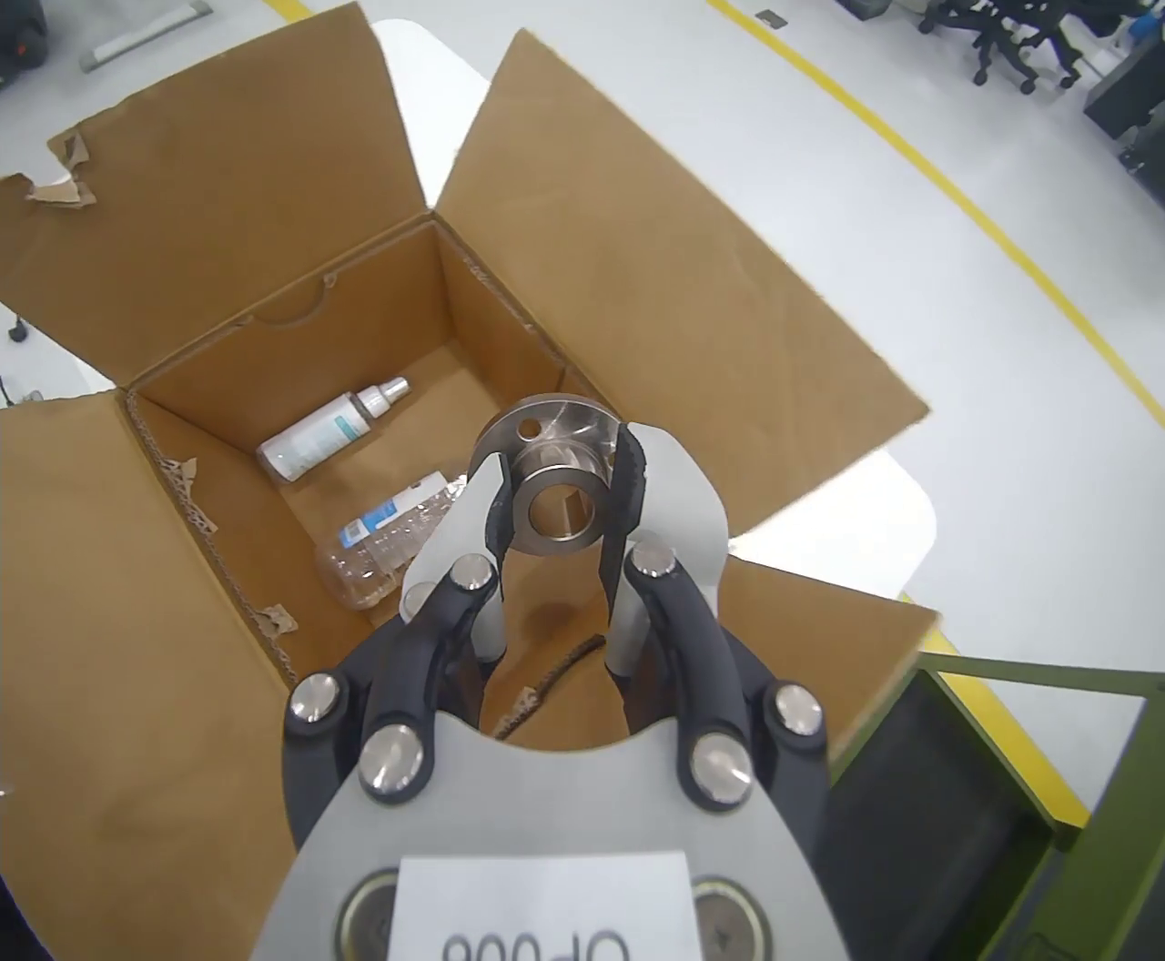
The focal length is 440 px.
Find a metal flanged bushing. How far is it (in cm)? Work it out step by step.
Position in the image: (556, 441)
Endpoints: (528, 553), (551, 394)
Span in pixels = sqrt((551 - 528)**2 + (553 - 394)**2) = 161 px
Physical span ~ 4.7 cm
Depth = focal length * physical span / span in pixels = 440 * 4.7 / 161 = 12.8 cm
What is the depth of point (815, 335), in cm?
20.6
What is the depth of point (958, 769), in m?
0.567
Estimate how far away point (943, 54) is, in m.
1.751
